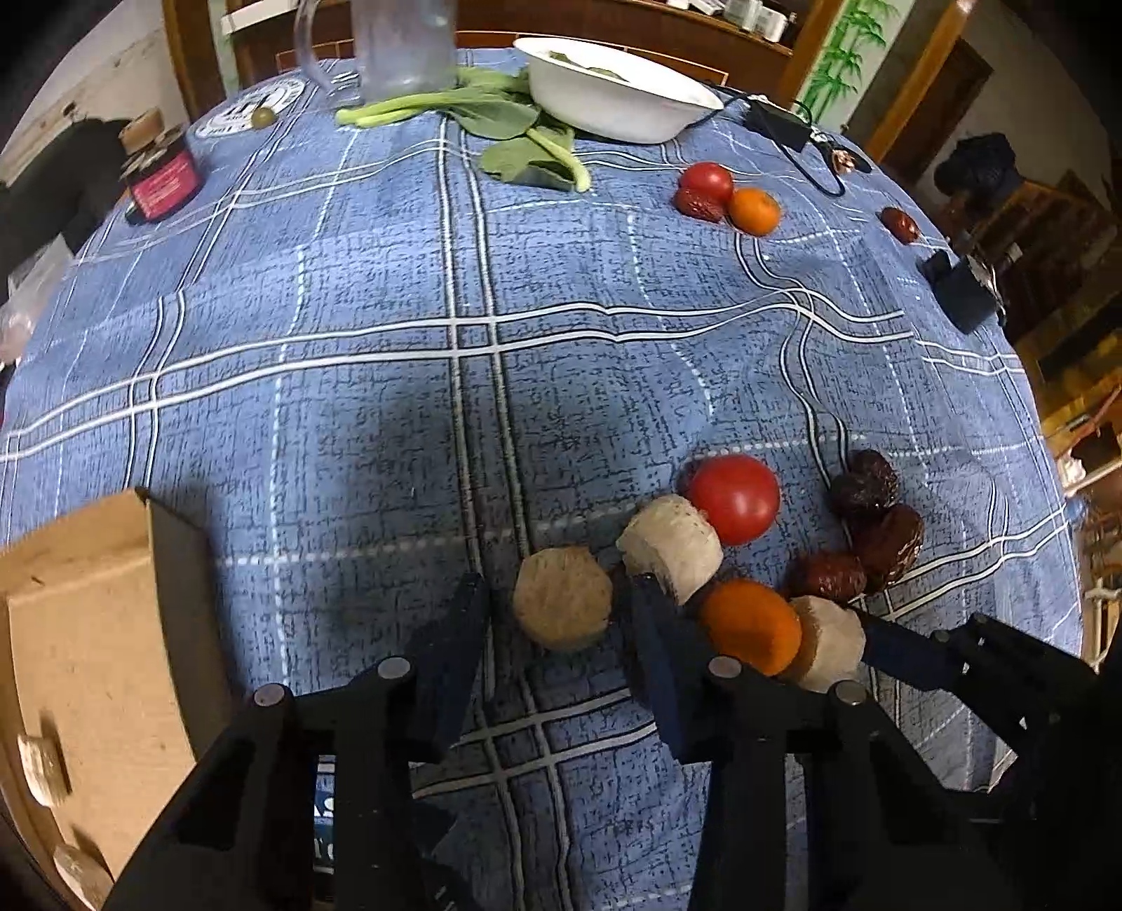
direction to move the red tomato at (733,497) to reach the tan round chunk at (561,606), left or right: left
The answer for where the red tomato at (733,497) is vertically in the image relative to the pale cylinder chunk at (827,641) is up.
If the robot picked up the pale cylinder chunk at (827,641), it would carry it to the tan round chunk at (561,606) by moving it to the left in the frame.
